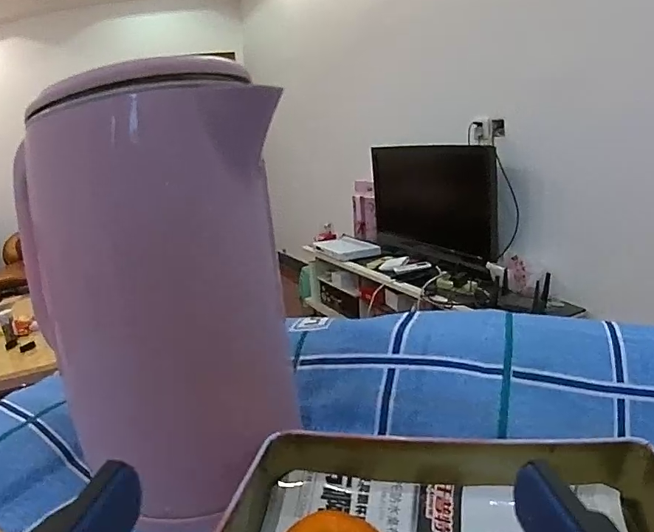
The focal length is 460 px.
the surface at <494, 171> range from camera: 1569 mm
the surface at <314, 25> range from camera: 2830 mm
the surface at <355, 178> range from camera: 2666 mm
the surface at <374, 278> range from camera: 1913 mm
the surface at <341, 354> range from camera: 321 mm
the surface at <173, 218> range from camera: 176 mm
